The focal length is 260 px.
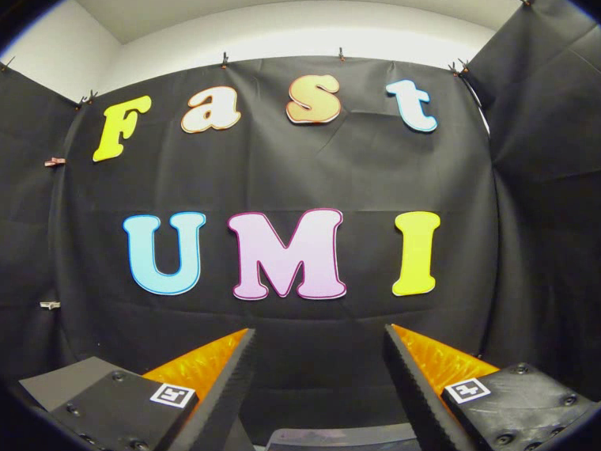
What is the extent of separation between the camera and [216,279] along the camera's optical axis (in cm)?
78.1

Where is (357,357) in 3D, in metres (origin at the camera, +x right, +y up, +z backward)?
(0.182, -0.501, -0.740)

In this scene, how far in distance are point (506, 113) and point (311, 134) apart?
742mm

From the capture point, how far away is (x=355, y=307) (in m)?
0.76

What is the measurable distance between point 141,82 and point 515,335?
6.397 feet

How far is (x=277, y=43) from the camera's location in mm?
868

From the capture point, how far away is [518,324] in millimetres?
604

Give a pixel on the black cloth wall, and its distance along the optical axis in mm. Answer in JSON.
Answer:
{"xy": [297, 168], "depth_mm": 804}

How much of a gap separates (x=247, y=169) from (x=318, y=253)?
0.38 meters

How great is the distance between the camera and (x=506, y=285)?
0.69m

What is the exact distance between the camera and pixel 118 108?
0.83 metres

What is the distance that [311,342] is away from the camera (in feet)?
2.47

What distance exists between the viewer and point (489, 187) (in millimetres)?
761

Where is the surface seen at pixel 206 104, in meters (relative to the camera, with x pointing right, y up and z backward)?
(-0.366, 0.523, -0.834)

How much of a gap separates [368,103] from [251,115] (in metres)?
0.42
